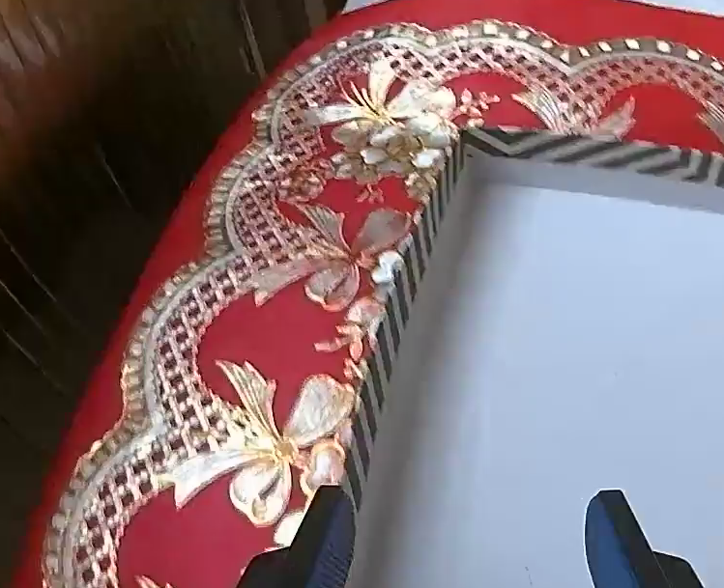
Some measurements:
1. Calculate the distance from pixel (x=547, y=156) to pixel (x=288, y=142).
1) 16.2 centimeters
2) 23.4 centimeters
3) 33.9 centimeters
1
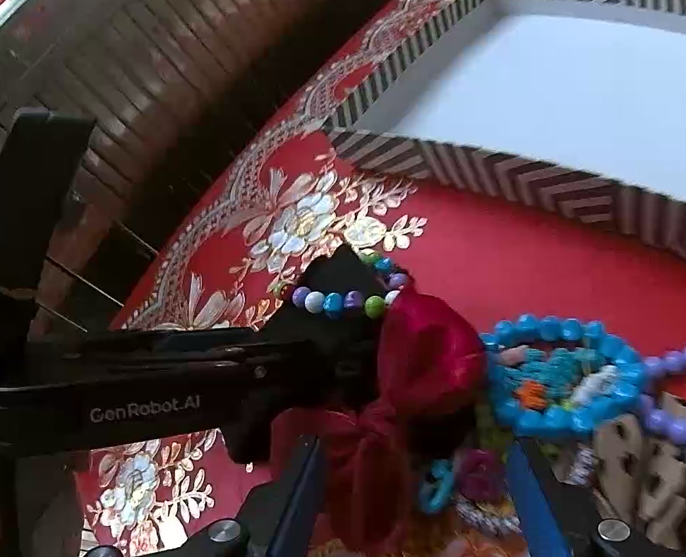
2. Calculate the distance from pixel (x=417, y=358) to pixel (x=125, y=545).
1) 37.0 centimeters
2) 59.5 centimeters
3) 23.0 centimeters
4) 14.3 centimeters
3
